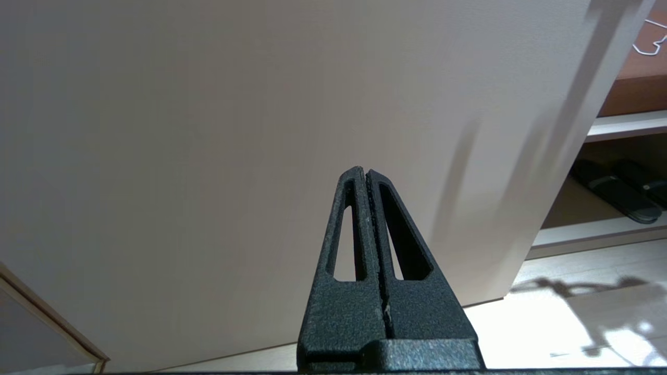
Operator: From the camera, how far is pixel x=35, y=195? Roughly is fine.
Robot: approx. 45 cm
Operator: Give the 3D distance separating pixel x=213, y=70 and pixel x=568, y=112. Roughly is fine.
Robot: approx. 51 cm
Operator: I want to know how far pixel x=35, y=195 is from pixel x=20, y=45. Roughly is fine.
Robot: approx. 21 cm
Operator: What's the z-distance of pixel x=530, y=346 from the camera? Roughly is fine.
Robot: approx. 79 cm
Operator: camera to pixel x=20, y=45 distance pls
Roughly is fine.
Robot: approx. 34 cm
